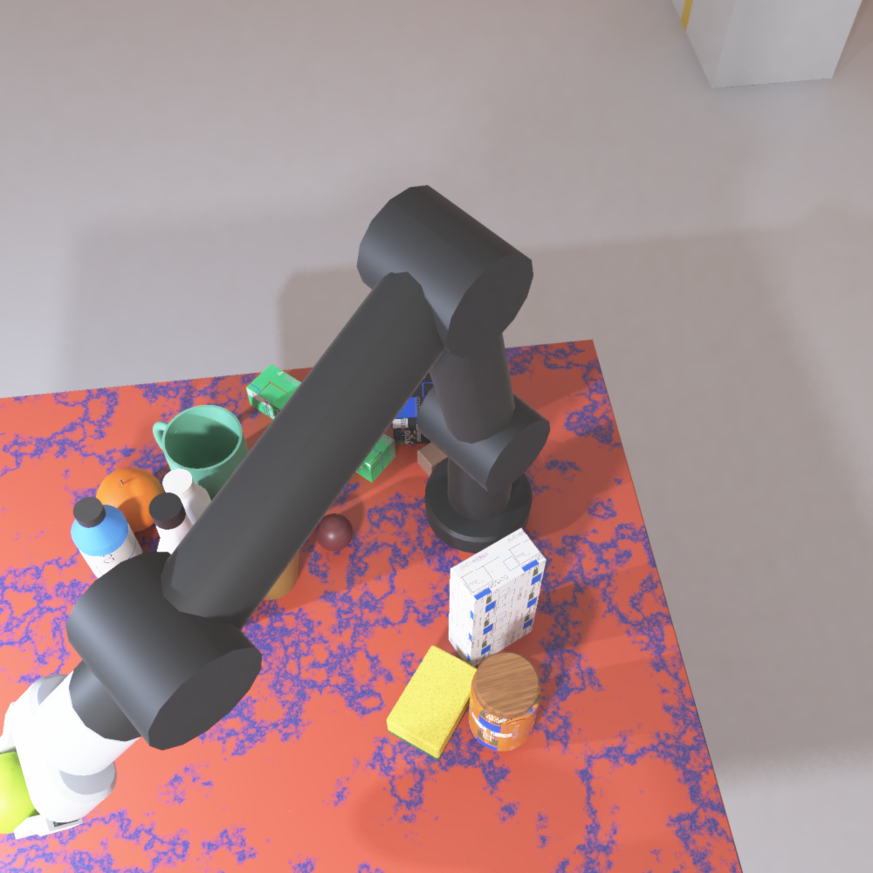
Q1. What is the depth value of the bottle at pixel x=102, y=535 in inches? Leave out the unit.
A1. 40.1

Q2. What distance separates the jar at pixel x=504, y=701 from the camera in inches? Leave out the unit.
A2. 35.8

Q3. Give me the direct distance from the box at pixel x=494, y=597 to the jar at pixel x=504, y=701. (in inches) Leave out the unit.
A3. 3.8

Q4. In terms of distance to the camera, which is greater: point x=594, y=103 or the block at pixel x=429, y=457?
A4. point x=594, y=103

